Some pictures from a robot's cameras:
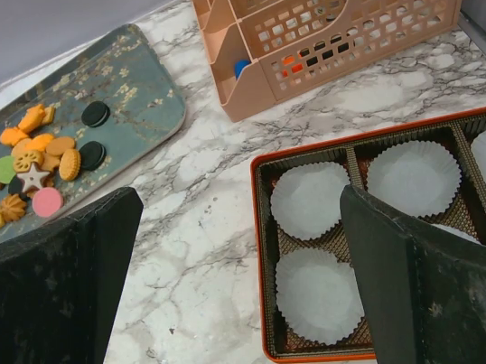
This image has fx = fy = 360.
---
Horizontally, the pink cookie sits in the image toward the left.
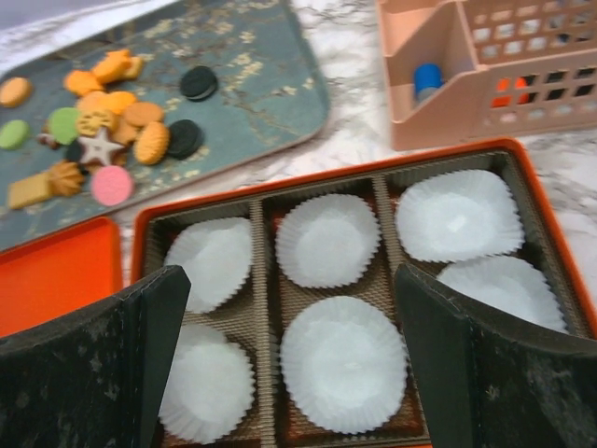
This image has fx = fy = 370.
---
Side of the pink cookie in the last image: left.
